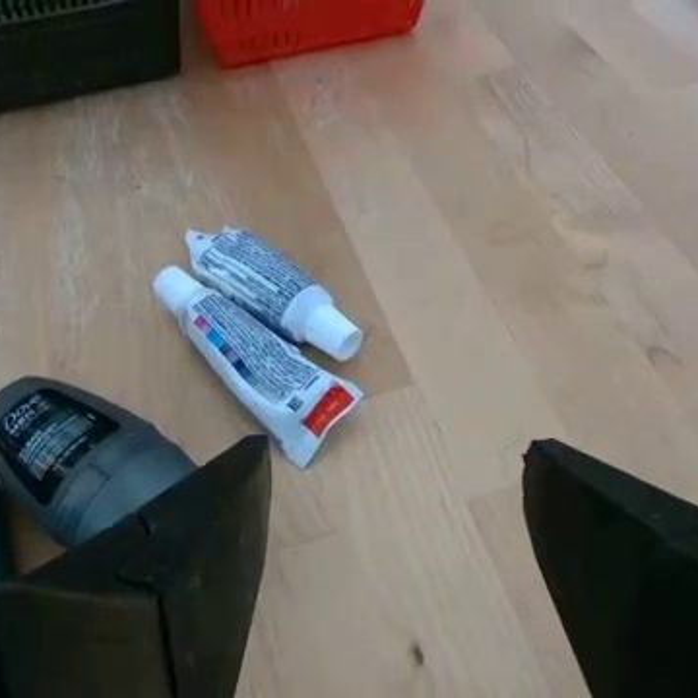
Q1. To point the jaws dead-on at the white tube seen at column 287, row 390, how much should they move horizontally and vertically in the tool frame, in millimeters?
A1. Left: 28 mm, down: 38 mm

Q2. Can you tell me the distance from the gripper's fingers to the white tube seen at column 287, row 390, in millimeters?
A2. About 126 mm

